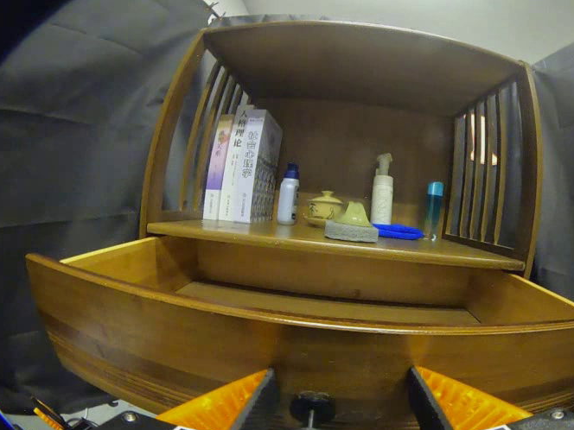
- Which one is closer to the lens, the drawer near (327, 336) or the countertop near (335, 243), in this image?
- The drawer.
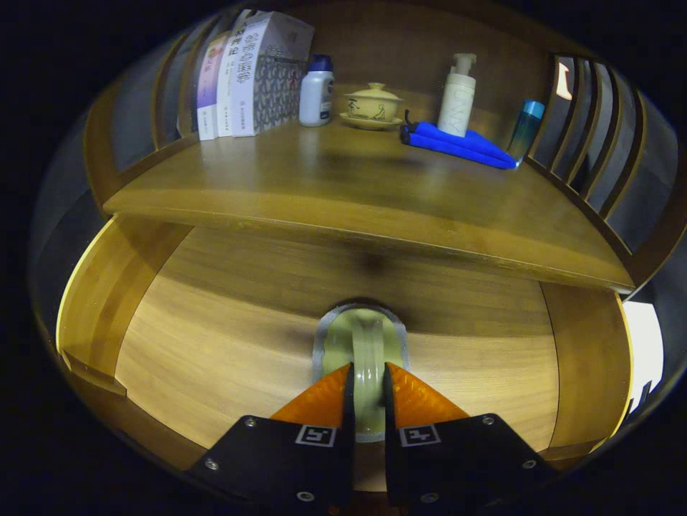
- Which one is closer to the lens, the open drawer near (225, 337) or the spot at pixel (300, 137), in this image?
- The open drawer near (225, 337).
